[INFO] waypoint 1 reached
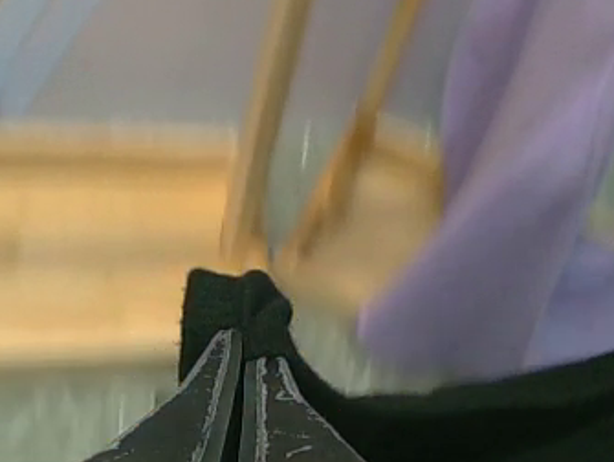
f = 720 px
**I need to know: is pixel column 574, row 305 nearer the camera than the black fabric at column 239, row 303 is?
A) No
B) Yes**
A) No

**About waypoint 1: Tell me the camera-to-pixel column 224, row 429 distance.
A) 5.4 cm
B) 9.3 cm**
B) 9.3 cm

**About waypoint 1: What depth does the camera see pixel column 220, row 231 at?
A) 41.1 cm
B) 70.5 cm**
B) 70.5 cm

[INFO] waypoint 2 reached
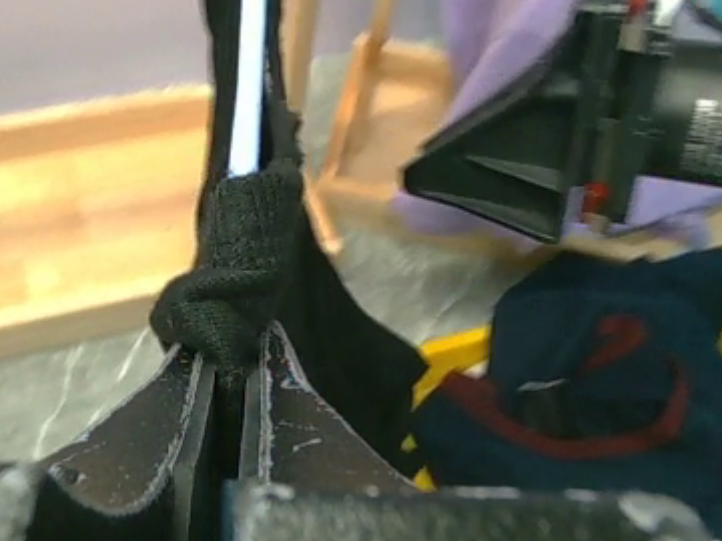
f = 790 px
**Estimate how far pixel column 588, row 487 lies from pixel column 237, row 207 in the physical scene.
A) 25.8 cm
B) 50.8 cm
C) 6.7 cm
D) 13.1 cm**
B) 50.8 cm

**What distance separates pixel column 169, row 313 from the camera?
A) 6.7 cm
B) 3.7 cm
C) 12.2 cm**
C) 12.2 cm

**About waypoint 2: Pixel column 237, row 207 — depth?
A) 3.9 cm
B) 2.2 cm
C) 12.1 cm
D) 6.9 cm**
C) 12.1 cm

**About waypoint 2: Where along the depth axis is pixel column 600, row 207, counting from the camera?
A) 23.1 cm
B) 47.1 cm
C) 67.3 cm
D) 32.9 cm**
D) 32.9 cm

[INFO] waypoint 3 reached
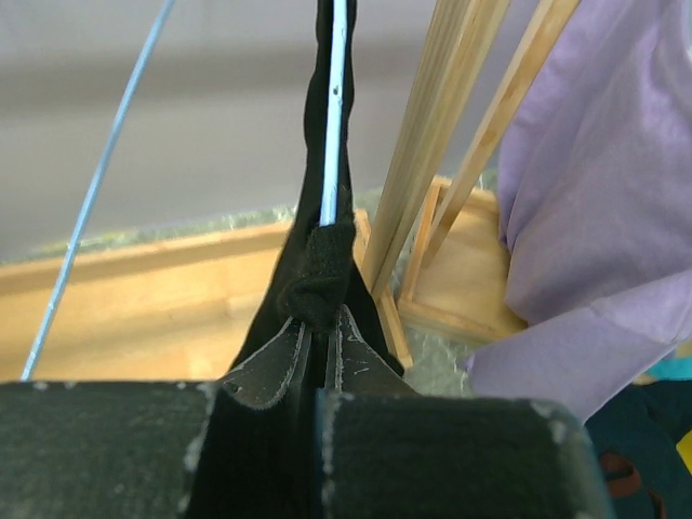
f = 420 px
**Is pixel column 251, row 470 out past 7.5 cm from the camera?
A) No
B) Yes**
A) No

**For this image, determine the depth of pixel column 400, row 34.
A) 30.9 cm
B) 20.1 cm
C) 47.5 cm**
C) 47.5 cm

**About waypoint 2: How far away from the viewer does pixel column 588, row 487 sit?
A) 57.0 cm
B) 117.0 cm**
A) 57.0 cm

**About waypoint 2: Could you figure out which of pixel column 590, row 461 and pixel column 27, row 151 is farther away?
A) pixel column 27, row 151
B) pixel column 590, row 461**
A) pixel column 27, row 151

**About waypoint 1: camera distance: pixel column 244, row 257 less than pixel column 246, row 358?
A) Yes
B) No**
B) No

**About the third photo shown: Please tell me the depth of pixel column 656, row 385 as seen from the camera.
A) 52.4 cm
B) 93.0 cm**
A) 52.4 cm

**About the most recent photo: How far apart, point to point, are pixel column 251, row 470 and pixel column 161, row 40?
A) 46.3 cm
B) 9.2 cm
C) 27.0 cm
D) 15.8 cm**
A) 46.3 cm

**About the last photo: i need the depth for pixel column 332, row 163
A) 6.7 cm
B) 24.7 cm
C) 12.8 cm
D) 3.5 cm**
C) 12.8 cm

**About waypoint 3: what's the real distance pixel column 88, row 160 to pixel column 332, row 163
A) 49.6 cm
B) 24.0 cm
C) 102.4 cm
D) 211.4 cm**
A) 49.6 cm

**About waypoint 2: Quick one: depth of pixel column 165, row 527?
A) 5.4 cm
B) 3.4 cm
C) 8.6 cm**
A) 5.4 cm

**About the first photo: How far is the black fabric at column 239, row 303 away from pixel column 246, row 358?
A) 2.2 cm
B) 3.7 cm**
A) 2.2 cm

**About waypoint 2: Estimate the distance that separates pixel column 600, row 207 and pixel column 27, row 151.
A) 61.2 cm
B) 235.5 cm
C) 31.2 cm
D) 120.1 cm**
A) 61.2 cm

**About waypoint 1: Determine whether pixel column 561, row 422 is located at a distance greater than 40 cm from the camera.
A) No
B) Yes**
A) No

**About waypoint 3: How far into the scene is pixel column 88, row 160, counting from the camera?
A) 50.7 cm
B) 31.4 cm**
A) 50.7 cm

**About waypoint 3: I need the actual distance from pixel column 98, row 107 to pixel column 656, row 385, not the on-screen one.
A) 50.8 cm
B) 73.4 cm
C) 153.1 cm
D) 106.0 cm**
B) 73.4 cm

